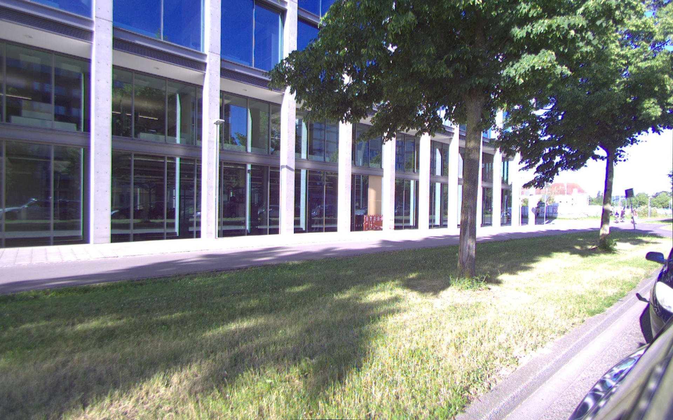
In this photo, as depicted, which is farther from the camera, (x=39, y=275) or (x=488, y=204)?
(x=488, y=204)

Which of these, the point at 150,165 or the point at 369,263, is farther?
the point at 150,165

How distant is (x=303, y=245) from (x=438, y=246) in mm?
5314

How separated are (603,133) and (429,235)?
8.37 metres

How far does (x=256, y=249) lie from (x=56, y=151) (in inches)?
321

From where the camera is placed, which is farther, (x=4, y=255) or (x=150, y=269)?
(x=4, y=255)

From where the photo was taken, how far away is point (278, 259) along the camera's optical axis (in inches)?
372

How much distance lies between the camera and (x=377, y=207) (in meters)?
23.4

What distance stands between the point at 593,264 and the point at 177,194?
1484 cm

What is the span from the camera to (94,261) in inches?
339

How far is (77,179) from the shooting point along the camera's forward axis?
12817 mm

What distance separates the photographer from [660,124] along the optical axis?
459 inches

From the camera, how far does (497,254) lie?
10.9 m

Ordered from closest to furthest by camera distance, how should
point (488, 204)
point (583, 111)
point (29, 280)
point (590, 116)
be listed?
1. point (29, 280)
2. point (583, 111)
3. point (590, 116)
4. point (488, 204)

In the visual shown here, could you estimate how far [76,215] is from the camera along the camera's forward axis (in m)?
12.9

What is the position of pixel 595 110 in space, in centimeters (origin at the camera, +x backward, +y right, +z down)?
(-1078, 815, -285)

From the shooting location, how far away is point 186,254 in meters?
9.82

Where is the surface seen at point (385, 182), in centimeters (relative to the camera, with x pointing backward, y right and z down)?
(-2148, 328, -141)

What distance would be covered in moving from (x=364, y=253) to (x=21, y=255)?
30.7 ft

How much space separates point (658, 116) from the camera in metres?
11.6

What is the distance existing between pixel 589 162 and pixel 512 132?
4.64 m

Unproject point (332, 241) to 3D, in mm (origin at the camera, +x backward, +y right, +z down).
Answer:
(-13819, 32, 1365)

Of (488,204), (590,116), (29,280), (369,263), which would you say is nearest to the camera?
(29,280)
